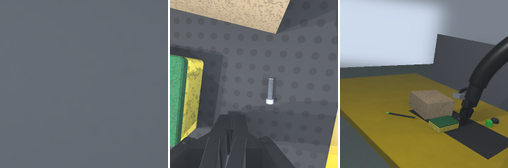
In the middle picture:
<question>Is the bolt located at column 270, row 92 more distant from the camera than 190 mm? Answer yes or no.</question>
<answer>no</answer>
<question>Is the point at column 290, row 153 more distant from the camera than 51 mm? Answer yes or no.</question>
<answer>yes</answer>
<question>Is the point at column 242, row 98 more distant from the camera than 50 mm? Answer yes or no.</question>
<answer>yes</answer>
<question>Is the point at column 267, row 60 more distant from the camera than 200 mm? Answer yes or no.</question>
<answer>no</answer>
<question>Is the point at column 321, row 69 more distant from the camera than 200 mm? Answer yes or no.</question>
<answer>no</answer>
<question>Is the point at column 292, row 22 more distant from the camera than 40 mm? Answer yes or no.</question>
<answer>yes</answer>
